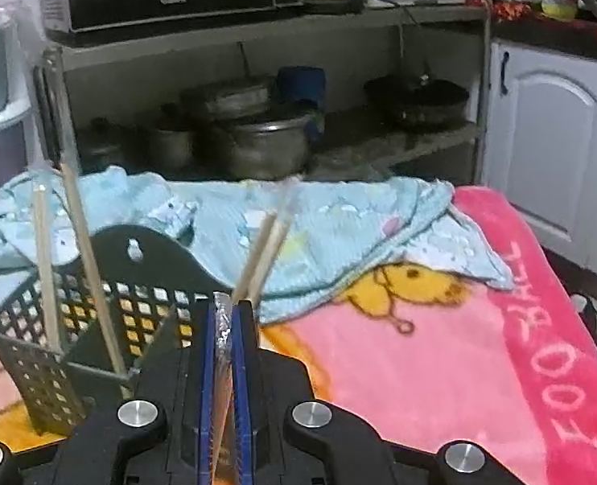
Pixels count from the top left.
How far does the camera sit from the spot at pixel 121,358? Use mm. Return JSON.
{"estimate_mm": 327}
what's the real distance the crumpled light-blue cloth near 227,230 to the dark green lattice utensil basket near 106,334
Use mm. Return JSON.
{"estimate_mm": 254}
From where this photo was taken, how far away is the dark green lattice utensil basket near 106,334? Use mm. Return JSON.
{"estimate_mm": 320}
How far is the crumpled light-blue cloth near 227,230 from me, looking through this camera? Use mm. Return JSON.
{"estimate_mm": 556}
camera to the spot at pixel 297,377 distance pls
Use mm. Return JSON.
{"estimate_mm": 98}
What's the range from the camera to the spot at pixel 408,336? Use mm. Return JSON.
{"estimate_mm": 453}
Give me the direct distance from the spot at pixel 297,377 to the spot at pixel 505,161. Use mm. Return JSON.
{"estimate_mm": 1507}
